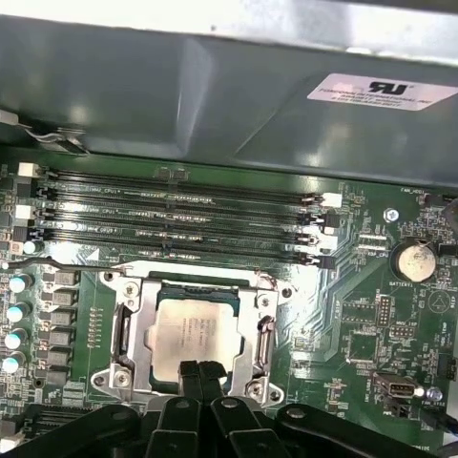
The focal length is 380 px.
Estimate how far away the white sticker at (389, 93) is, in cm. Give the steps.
True size ≈ 3.0 cm
Opposite edges: (318, 85), (442, 99)
Size in pixels = √((442 − 318)² + (99 − 85)²) = 125 px
Depth = focal length × true size / size in pixels = 380 × 3.0 / 125 = 9.1 cm
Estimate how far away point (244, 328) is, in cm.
19.4
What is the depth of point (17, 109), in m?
0.144
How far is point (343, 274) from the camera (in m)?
0.202
